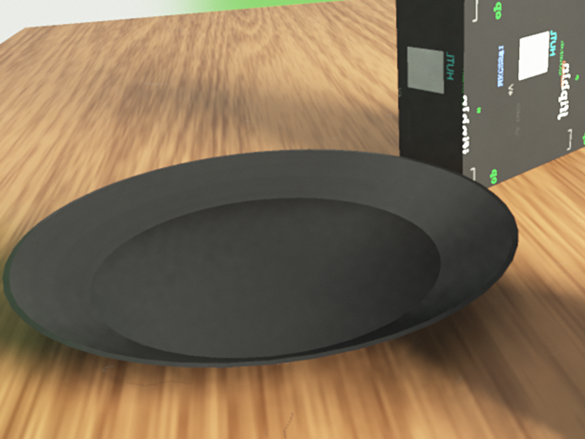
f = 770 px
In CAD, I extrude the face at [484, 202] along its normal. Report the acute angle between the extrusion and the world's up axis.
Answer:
Roughly 32°
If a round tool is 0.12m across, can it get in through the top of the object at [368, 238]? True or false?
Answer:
True
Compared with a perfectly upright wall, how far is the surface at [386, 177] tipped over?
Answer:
Roughly 60°
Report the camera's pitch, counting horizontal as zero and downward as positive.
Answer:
Roughly 23°
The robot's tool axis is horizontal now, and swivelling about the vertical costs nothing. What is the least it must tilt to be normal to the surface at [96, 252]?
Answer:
Roughly 60°
